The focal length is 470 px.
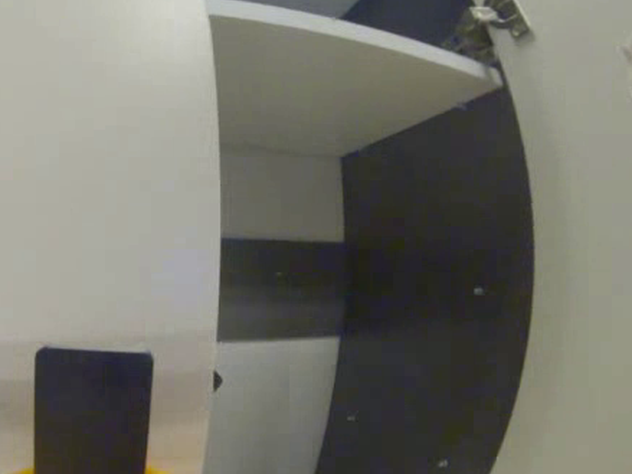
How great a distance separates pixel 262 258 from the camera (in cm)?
48.6

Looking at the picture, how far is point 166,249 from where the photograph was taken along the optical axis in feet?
0.550

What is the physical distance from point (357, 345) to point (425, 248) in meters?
0.156

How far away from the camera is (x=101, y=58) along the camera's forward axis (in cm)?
16.3

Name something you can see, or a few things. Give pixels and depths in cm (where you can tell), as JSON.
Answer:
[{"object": "metal hinge", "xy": [500, 15]}, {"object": "white shelf", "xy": [327, 79], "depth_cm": 31.8}, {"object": "dark side wall", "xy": [436, 324], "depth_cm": 39.7}]

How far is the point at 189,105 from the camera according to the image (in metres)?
0.179

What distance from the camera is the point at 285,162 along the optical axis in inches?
19.77

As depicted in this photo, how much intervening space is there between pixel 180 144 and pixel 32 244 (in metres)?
0.074

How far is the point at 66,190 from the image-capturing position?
15.1 cm

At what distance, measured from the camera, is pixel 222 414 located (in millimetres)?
470

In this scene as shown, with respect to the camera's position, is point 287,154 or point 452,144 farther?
point 287,154

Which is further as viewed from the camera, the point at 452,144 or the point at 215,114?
the point at 452,144

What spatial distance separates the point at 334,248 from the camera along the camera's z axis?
532 mm

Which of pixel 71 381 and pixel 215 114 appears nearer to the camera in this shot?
pixel 71 381

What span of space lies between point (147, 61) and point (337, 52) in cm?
14.4

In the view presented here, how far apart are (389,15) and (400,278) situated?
0.287 meters

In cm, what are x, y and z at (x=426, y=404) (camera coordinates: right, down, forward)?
(11.7, 16.1, 39.3)

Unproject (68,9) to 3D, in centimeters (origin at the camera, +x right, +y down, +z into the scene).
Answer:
(-9.5, -11.7, 15.8)
